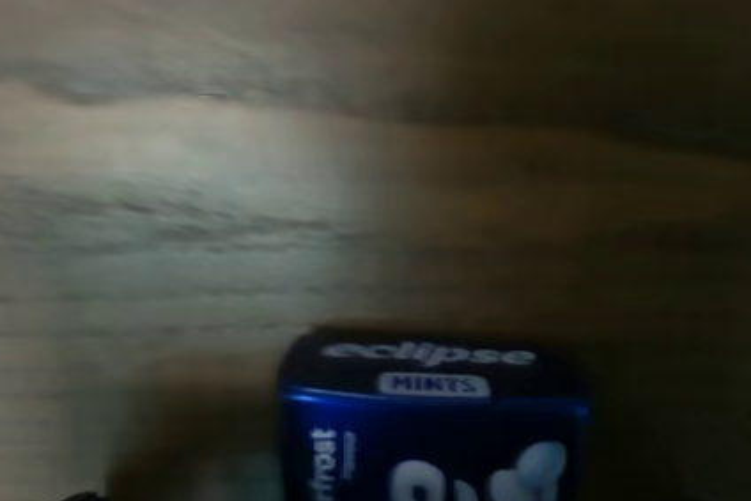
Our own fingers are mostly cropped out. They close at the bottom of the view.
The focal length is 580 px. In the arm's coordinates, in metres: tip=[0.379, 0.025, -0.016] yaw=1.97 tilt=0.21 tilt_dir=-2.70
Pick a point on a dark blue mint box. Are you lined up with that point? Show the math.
Dark blue mint box: pixel (434, 422)
Where the gripper would land: (395, 498)
Offset right in the picture ≈ 0.005 m
Offset up in the picture ≈ 0.025 m
Picture right, in the arm's axes = (cos(yaw), sin(yaw)) = (cos(1.97), sin(1.97)) = (-0.389, 0.921)
Picture up, in the arm's axes = (-sin(yaw), cos(yaw)) = (-0.921, -0.389)
Move = offset right · picture right + offset up · picture up = 0.005 · (-0.389, 0.921) + 0.025 · (-0.921, -0.389) = (-0.025, -0.005) m
Target = tip + move = (0.379, 0.025) + (-0.025, -0.005) = (0.354, 0.020) m
Length of the move = √((-0.025)² + (-0.005)²) = 0.025 m
Lined up (within 0.02 m)? 0.025 ≥ 0.02, so no
